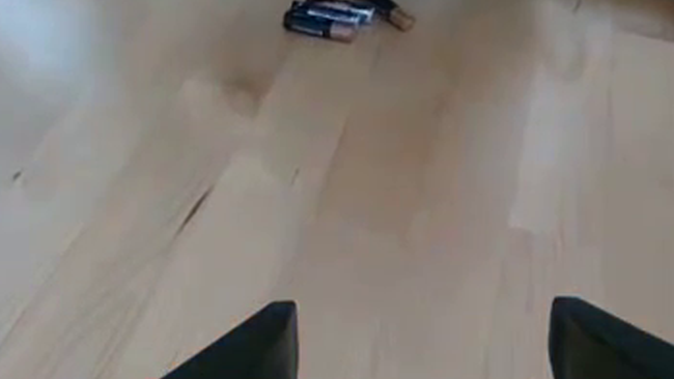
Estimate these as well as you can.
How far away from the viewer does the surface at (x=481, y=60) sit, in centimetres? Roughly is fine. About 38 centimetres
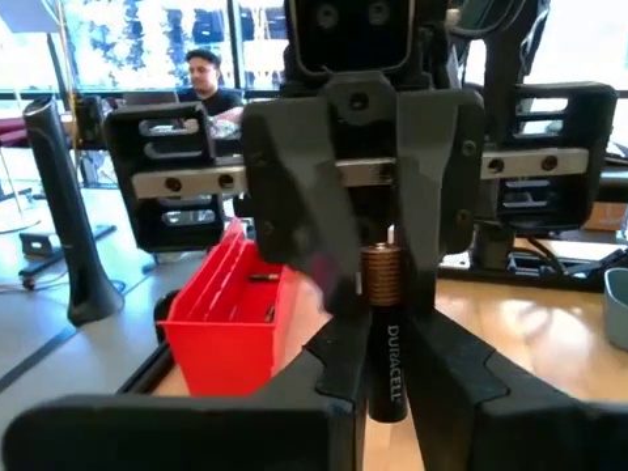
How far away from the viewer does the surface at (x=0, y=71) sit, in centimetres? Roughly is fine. About 361 centimetres
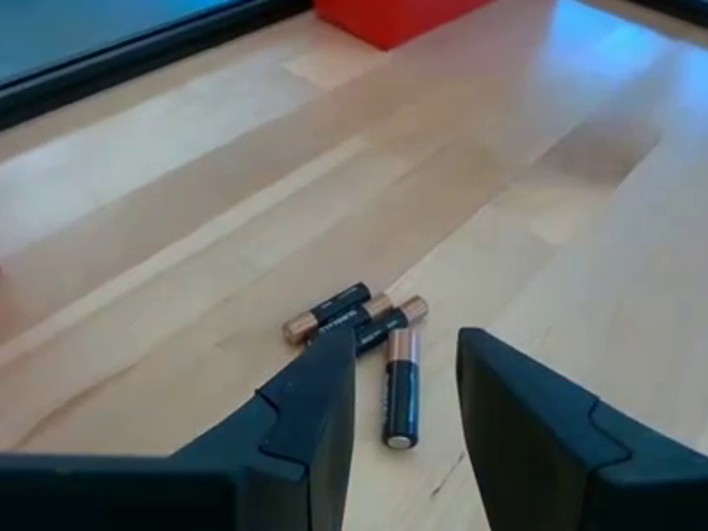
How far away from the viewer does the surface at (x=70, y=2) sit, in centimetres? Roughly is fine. About 237 centimetres
